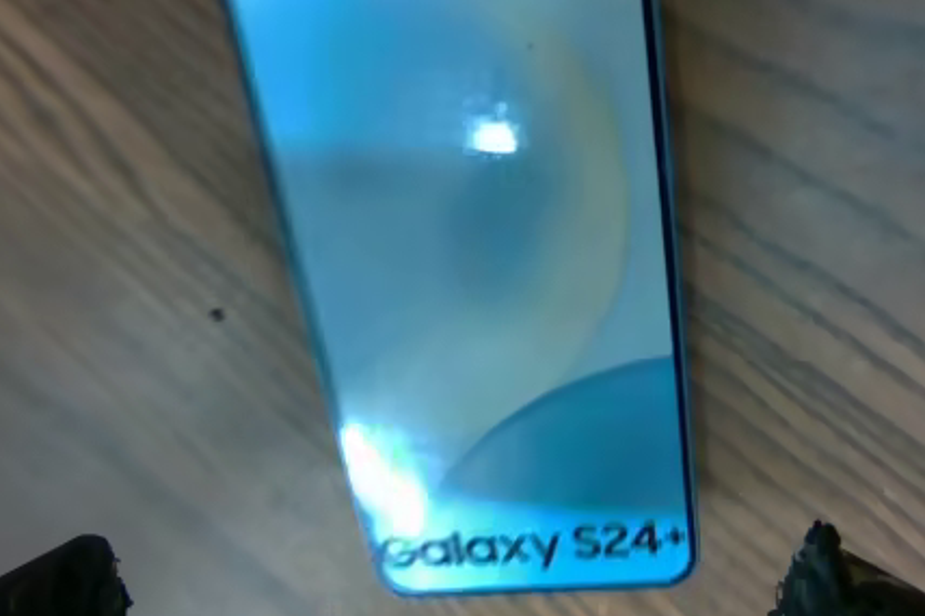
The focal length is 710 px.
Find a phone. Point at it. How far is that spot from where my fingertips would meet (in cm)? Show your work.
Where the fingertips would meet: pixel (457, 578), depth ~ 9.5 cm
Phone: pixel (450, 57), depth ~ 12.0 cm
Ahead = object depth - fingertip depth = 12.0 - 9.5 = 2.5 cm
Right of the fingertips ~ -0.1 cm
Down from the fingertips ~ -8.0 cm
Straight-line distance = sqrt(ahead**2 + right**2 + down**2) = sqrt(2.5**2 + (-0.1)**2 + (-8.0)**2) = 8.4 cm
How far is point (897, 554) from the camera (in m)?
0.16
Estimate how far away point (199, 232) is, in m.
0.15
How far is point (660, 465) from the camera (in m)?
0.14
